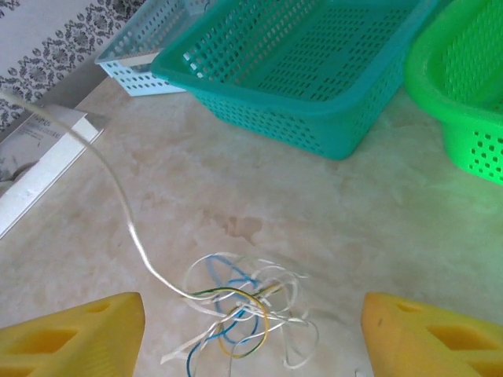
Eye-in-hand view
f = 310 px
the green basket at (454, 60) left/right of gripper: right
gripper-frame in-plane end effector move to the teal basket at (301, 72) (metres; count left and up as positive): (-0.07, 0.04)
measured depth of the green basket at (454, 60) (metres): 0.24
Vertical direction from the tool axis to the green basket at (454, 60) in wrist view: up
